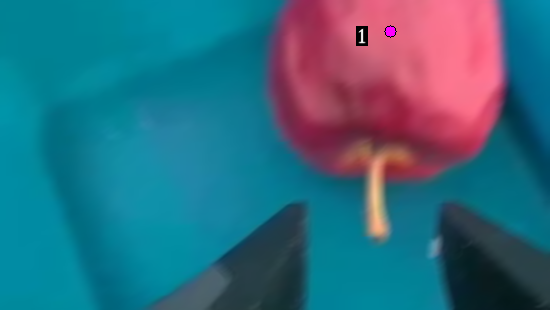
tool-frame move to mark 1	Right 0.6 centimetres, up 3.7 centimetres, forward 3.9 centimetres.
